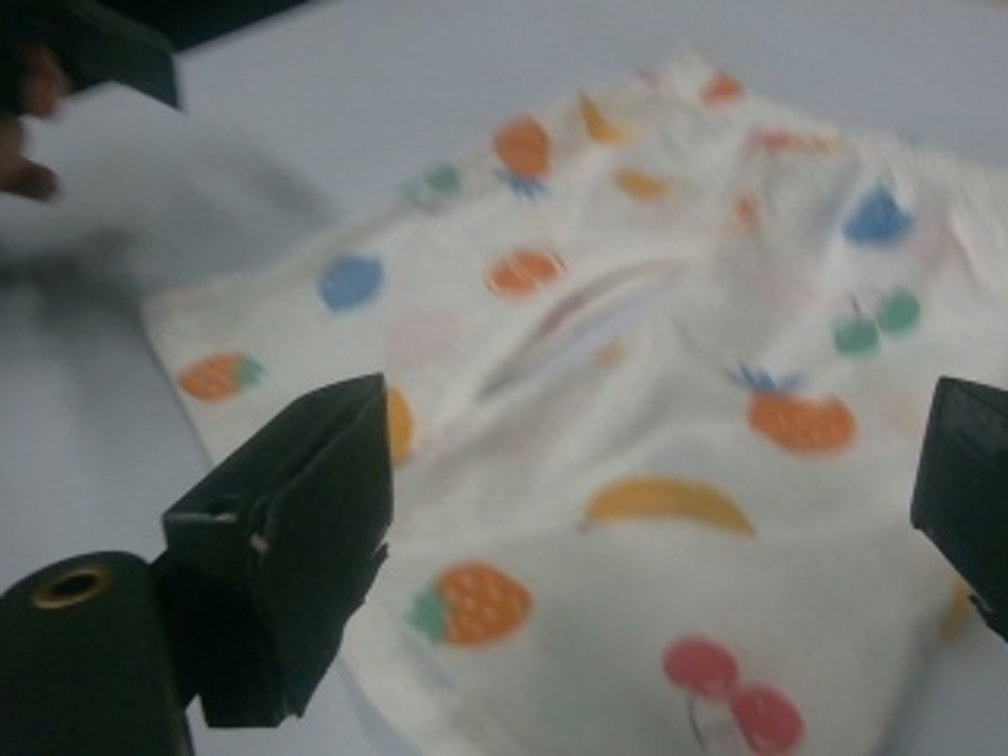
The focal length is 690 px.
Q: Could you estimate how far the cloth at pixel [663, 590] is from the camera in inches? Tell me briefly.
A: Approximately 7.0 inches.
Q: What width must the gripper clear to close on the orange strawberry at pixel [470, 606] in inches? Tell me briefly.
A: 0.9 inches, roughly.
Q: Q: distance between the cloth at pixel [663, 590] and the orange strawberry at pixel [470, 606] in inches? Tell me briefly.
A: The distance is about 2.0 inches.
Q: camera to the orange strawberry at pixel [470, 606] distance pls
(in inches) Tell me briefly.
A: 7.2 inches.
